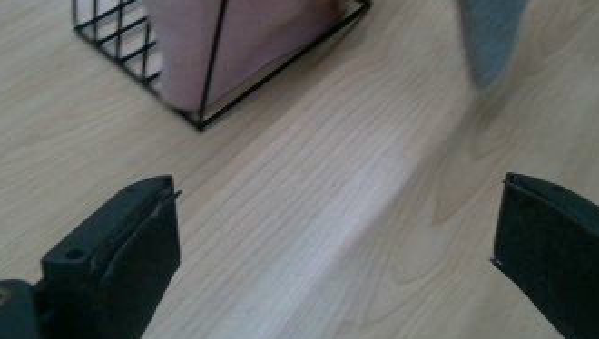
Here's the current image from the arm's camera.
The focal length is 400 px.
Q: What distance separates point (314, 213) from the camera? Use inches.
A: That's 8.9 inches.
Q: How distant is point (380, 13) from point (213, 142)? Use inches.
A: Around 7.3 inches, point to point.
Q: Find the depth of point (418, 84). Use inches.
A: Its depth is about 11.3 inches.
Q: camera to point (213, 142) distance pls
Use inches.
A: Around 10.0 inches.
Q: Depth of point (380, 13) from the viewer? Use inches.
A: Maybe 13.2 inches.
